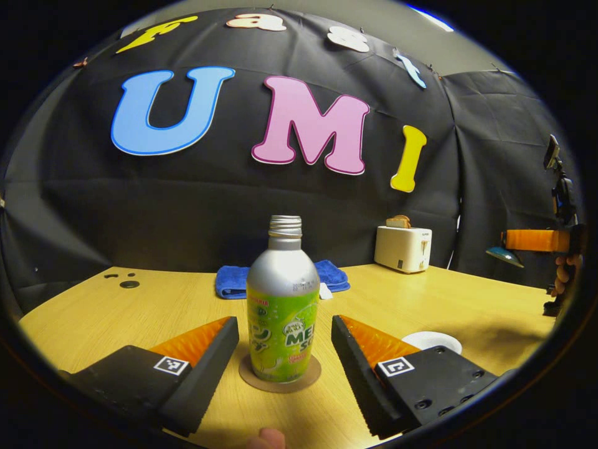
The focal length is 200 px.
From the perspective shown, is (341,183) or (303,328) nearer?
(303,328)

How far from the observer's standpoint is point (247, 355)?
0.182 m

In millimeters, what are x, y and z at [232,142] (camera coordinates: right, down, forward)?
(-155, -222, 425)

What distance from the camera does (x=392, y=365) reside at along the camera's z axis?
64mm

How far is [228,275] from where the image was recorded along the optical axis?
1.398 ft

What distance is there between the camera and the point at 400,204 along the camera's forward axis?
0.689 meters

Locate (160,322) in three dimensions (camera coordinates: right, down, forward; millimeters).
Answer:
(-208, 167, 215)

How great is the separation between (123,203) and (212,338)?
0.477m

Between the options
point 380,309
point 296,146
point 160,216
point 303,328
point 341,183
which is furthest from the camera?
point 341,183

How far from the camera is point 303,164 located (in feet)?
1.666

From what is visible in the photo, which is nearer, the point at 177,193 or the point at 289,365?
the point at 289,365

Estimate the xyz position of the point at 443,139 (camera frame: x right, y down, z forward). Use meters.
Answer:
(0.709, -0.474, 0.704)

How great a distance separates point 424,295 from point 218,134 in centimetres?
65.0

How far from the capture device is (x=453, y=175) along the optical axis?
0.757m

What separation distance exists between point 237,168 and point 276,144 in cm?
11.9

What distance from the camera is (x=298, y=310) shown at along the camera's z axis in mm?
125

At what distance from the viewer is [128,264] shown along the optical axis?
1.291 ft

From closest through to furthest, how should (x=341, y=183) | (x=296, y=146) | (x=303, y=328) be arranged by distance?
(x=303, y=328) < (x=296, y=146) < (x=341, y=183)

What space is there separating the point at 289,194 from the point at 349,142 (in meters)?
0.257

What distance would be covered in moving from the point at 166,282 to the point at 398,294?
545mm

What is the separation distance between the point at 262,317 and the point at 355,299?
1.037 feet

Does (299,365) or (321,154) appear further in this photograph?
(321,154)

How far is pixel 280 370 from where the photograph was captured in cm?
13.0
